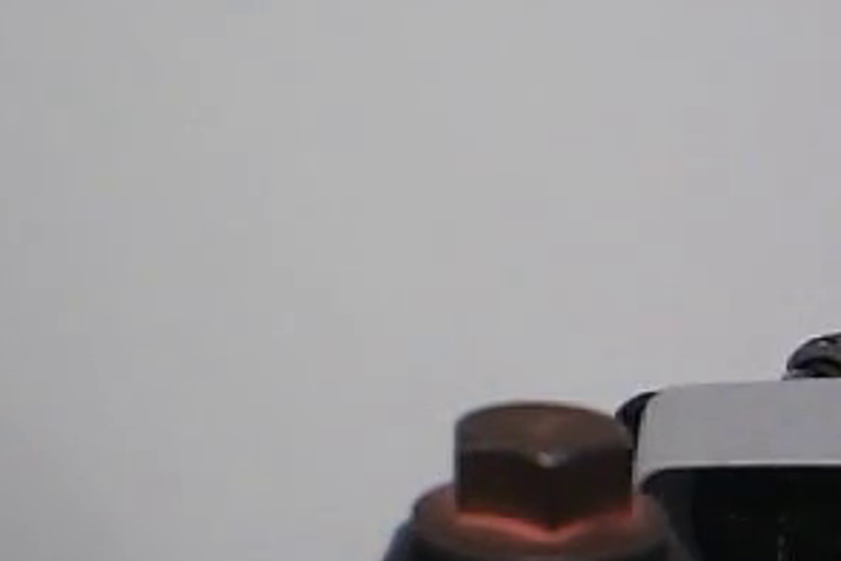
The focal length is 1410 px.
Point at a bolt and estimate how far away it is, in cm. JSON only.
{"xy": [544, 470], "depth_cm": 10.3}
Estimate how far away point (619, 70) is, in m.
0.702
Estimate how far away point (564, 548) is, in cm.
10.3
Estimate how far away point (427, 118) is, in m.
0.741
